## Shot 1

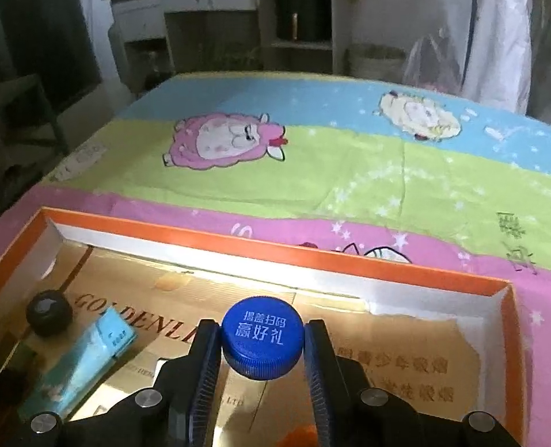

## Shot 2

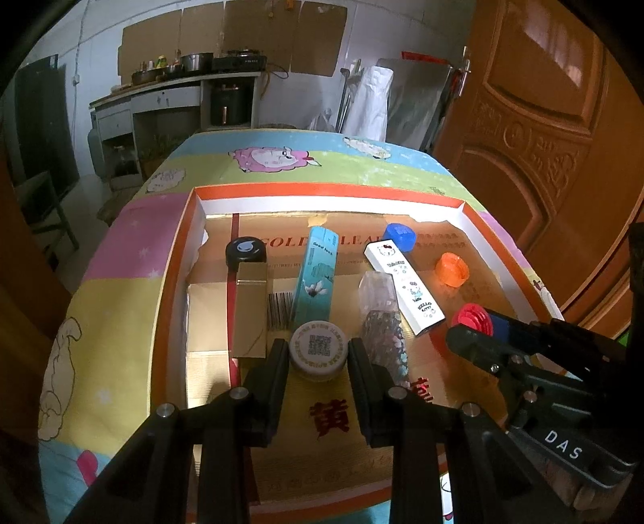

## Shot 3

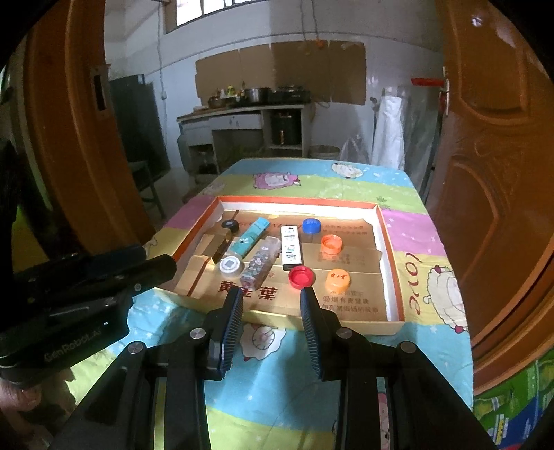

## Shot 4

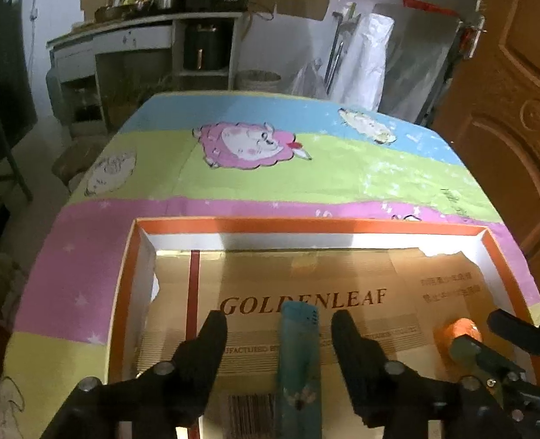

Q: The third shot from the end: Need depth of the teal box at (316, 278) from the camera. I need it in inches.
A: 6.1
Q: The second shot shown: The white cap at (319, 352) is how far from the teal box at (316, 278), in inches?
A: 2.1
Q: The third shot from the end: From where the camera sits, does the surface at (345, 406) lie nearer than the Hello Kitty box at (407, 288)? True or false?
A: True
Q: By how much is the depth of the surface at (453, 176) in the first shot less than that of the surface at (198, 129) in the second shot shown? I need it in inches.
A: 39.0
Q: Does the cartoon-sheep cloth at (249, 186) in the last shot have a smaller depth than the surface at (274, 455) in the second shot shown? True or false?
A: False
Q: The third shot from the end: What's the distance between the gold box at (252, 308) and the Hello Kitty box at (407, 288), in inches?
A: 4.1
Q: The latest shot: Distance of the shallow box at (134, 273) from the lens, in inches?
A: 5.5
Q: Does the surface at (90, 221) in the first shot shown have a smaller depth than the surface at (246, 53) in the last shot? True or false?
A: True
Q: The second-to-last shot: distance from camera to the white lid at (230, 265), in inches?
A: 11.1
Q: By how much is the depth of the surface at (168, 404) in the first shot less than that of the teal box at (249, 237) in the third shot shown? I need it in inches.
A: 9.6
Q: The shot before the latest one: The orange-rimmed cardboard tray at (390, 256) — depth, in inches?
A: 10.0
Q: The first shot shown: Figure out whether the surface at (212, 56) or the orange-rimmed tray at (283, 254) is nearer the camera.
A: orange-rimmed tray at (283, 254)
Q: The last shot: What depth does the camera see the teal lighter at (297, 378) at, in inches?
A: 4.5
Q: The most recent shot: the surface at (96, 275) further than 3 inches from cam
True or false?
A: True
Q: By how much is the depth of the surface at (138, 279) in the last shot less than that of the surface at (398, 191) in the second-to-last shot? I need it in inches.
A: 11.8
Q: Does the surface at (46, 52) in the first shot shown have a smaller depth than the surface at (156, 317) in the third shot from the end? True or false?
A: False
